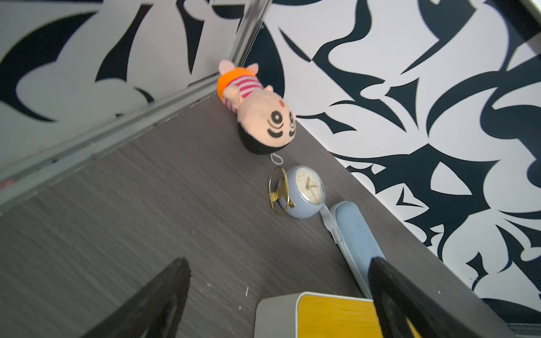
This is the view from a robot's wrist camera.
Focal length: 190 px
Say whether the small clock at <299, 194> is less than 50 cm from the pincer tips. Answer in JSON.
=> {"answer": true}
